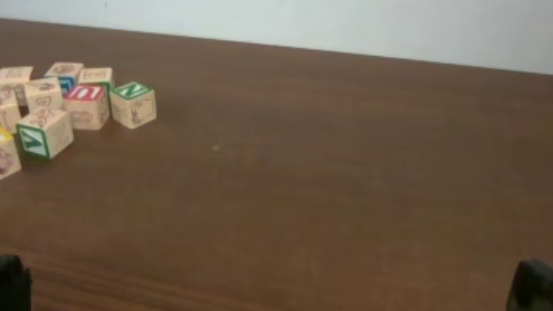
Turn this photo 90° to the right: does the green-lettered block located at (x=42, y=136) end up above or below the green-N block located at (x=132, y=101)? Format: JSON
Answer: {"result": "above"}
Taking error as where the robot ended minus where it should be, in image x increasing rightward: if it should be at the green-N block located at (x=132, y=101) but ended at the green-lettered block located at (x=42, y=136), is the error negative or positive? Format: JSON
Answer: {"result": "negative"}
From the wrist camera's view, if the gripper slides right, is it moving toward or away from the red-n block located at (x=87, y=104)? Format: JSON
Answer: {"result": "away from"}
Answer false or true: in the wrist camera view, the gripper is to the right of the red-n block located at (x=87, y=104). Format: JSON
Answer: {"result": "true"}
